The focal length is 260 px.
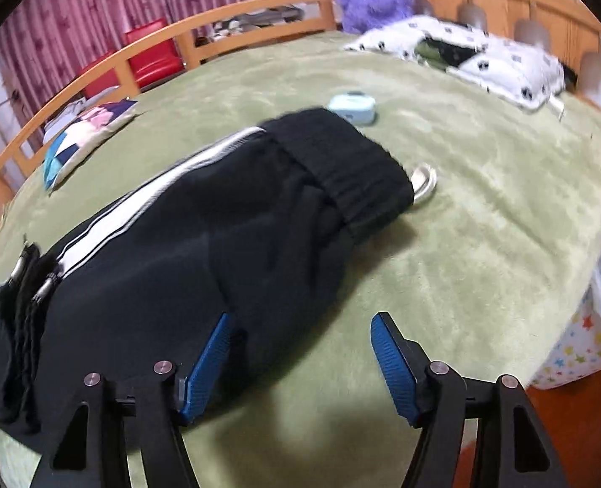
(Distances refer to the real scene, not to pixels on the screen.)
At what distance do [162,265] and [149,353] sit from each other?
0.056 meters

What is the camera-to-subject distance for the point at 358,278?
162 mm

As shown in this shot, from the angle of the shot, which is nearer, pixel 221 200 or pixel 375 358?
pixel 375 358

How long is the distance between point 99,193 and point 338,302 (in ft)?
1.387

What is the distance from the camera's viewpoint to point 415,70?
45.0cm

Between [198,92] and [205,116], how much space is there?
253mm

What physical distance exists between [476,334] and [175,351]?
175 mm

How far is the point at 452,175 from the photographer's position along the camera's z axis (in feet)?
0.673

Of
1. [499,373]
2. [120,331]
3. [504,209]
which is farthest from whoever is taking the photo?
[504,209]

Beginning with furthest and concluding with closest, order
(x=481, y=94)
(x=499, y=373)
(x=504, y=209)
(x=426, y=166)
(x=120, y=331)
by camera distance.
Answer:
(x=481, y=94) → (x=426, y=166) → (x=504, y=209) → (x=120, y=331) → (x=499, y=373)

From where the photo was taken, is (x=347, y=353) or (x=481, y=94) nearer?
(x=347, y=353)

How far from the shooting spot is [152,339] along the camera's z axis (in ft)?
0.419

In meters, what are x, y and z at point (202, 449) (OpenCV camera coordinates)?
(-0.057, 0.117, 0.106)

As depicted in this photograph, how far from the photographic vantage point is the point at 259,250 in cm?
14.8

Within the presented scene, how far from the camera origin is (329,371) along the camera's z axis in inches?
5.11

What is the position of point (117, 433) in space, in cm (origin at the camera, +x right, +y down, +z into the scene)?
(-5.9, 6.0, 5.0)

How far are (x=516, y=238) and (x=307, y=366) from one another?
0.182m

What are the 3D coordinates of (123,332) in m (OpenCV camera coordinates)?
(-0.112, 0.056, 0.130)

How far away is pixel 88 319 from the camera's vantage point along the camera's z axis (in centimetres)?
13.5

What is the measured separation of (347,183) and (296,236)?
40 millimetres

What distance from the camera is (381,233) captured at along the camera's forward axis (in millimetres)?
181

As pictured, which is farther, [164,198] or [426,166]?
[426,166]

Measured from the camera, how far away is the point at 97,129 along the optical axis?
1.640 ft
